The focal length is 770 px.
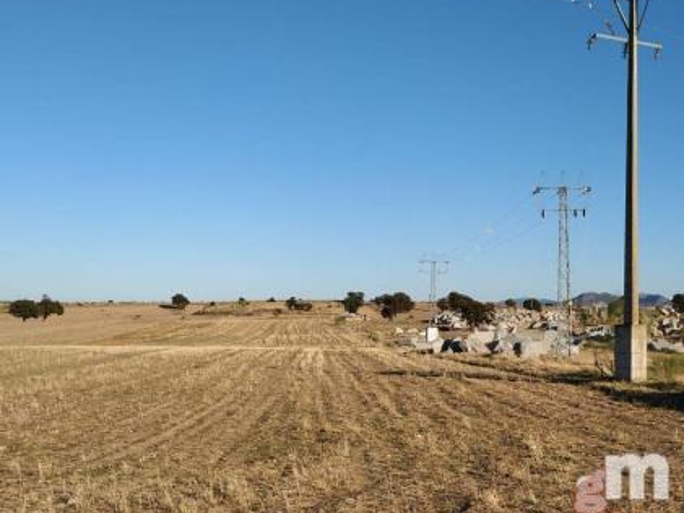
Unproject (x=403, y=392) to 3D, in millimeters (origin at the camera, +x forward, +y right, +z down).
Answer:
(24309, 1981, 4367)

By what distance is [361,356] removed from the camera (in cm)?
4717

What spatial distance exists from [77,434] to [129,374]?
16.9 metres

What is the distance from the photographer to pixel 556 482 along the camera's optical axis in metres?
10.6

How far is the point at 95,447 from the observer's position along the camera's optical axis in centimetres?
1514

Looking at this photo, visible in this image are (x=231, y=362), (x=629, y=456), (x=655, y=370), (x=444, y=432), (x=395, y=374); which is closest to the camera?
(x=629, y=456)

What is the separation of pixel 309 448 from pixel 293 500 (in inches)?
164

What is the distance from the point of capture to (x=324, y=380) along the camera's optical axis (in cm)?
2951

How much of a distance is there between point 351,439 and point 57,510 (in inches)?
260

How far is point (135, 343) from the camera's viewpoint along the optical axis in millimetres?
73441

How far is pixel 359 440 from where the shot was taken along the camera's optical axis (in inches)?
594

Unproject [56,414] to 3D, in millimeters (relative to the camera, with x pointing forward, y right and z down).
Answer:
(20211, -7522, 4191)

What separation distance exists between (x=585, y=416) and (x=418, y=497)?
8.74 meters

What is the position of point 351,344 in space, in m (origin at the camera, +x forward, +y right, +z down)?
(64.50, 0.84, 7.55)

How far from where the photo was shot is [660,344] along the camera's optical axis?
52666 mm

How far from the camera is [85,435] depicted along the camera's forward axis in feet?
54.6

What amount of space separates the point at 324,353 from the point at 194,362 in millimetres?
11896

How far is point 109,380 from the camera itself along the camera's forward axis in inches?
1192

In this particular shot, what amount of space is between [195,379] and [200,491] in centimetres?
2007

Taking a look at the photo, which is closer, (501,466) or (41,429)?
(501,466)

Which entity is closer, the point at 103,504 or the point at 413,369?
the point at 103,504

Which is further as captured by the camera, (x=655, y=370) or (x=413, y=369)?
(x=413, y=369)

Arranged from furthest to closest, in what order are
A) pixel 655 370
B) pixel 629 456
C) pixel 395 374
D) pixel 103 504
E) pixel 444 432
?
pixel 395 374 → pixel 655 370 → pixel 444 432 → pixel 629 456 → pixel 103 504
